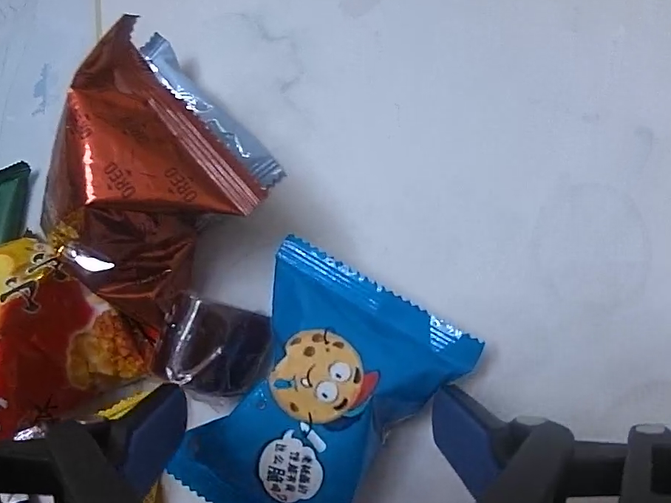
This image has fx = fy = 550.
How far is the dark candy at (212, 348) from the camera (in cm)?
17.6
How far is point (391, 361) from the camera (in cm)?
15.3
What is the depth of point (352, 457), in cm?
14.8
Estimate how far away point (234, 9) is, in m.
0.241
